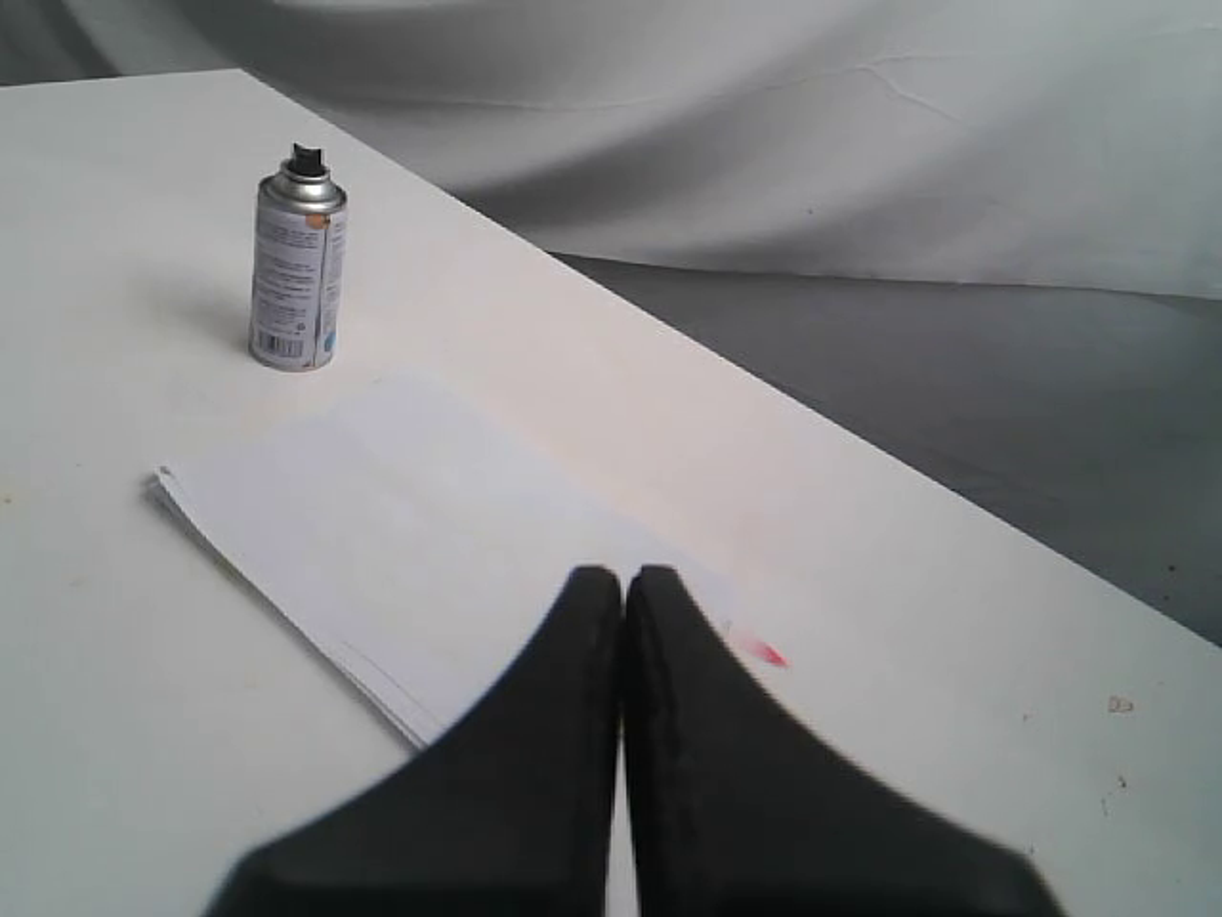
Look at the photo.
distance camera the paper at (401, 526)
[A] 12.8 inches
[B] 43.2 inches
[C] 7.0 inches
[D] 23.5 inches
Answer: [D] 23.5 inches
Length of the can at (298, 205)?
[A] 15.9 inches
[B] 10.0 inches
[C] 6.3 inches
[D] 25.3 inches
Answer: [C] 6.3 inches
